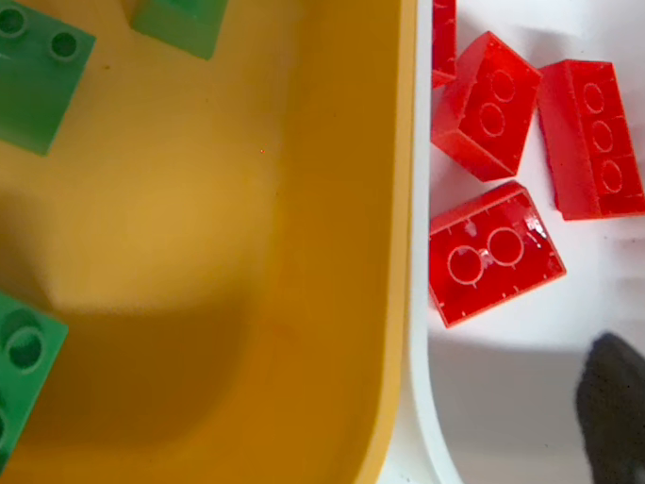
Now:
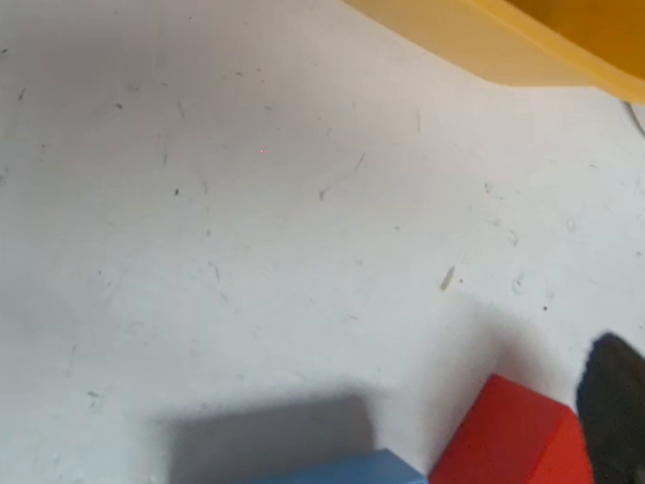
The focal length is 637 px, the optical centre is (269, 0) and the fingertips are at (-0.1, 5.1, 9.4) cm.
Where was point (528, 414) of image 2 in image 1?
out of view
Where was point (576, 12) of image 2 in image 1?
[270, 340]
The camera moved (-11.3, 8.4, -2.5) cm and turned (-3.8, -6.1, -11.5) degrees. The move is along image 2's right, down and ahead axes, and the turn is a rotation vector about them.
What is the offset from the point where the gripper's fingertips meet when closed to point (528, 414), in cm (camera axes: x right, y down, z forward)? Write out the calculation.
Match in image 1: out of view, so can't triangulate
Estimated depth ≈ 18.5 cm
Right of the camera ≈ 7.5 cm
Down from the camera ≈ 11.3 cm
Offset = (right, down, depth) − fingertips = (7.5, 11.3, 18.5) − (-0.1, 5.1, 9.4) = (7.6, 6.2, 9.1) cm
Is that point where the fingertips would close? no
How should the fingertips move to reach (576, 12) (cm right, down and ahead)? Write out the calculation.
Match in image 1: (270, 340)
Lens distortion: small
With the camera's turn undone = (270, 340) rotated by (3.8, 6.1, 11.5) degrees = (275, 288)
Shift in x = 275 − 576 = -301 px
Pixels from centre = 275 − 269 = 6 px
Depth = (focal length × move right − pixels from centre × move ahead) ÷ shift = (637 × (-11.3) − 6 × (-2.5)) ÷ (-301) = (-7198.1 − (-15)) ÷ (-301) = -7183.1 ÷ (-301) = 23.9 cm
Right of the camera = (x − centre x) × depth ÷ focal length = (576 − 269) × 23.9 ÷ 637 = 11.5 cm
Down from the camera = (y − centre y) × depth ÷ focal length = (12 − 0) × 23.9 ÷ 637 = 0.5 cm
Offset = (right, down, depth) − fingertips = (11.5, 0.5, 23.9) − (-0.1, 5.1, 9.4) = (11.6, -4.6, 14.5) cm
Is that point where the fingertips would close? no
